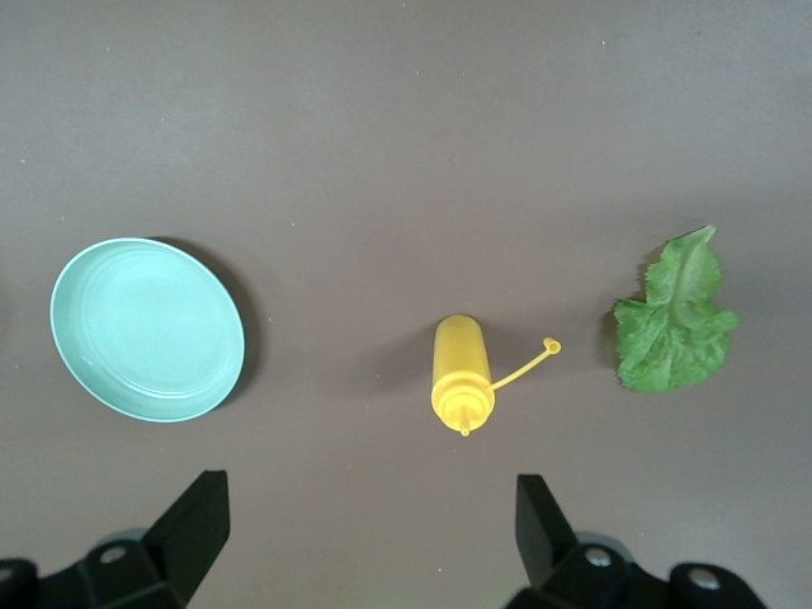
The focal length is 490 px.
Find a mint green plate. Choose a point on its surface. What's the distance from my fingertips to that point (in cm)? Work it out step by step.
Where the fingertips would meet: pixel (376, 485), depth ~ 16.4 cm
Mint green plate: pixel (145, 322), depth ~ 50.7 cm
Forward = object depth - fingertip depth = 50.7 - 16.4 = 34.3 cm
Right of the fingertips ~ -26.4 cm
Down from the fingertips ~ -4.3 cm
Straight-line distance = sqrt(forward**2 + right**2 + down**2) = sqrt(34.3**2 + (-26.4)**2 + (-4.3)**2) = 43.5 cm
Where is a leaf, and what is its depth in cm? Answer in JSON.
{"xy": [673, 335], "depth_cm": 47.9}
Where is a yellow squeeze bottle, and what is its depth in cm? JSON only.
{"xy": [463, 399], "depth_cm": 35.4}
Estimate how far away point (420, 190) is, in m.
0.457
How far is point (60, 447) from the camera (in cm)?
57.0
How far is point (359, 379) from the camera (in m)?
0.521
